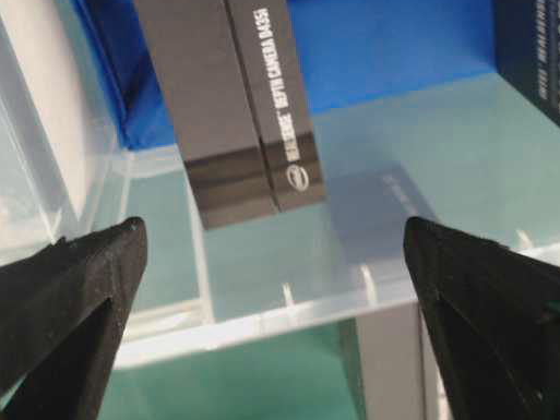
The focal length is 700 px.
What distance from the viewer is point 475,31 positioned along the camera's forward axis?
0.354 metres

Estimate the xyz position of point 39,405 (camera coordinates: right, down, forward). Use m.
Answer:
(-0.044, 0.036, 0.127)

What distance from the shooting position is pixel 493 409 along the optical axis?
0.414 feet

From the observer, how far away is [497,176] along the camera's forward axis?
11.78 inches

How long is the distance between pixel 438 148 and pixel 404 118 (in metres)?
0.037

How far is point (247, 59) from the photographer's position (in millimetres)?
254

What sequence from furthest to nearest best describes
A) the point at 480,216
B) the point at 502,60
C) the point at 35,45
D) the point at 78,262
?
the point at 502,60, the point at 480,216, the point at 35,45, the point at 78,262

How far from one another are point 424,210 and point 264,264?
0.071m

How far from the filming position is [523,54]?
323 mm

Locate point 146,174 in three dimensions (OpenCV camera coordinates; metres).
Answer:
(-0.066, -0.018, 0.344)

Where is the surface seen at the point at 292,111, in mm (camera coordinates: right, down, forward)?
(5, -38, 267)

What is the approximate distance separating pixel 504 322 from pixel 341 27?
25.9 cm

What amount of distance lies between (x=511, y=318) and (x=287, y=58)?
17.3 centimetres

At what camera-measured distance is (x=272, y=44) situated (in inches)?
9.97

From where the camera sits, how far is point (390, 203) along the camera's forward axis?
0.976 ft

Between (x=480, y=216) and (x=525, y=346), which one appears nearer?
(x=525, y=346)

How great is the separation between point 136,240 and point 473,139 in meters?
0.214

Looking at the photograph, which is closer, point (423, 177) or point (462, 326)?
point (462, 326)

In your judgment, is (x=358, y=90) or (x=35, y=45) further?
(x=358, y=90)

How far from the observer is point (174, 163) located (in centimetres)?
34.7

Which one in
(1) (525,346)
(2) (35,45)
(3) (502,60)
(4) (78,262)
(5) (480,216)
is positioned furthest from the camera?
(3) (502,60)

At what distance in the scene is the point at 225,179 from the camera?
0.276m

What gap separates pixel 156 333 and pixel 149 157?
127 mm
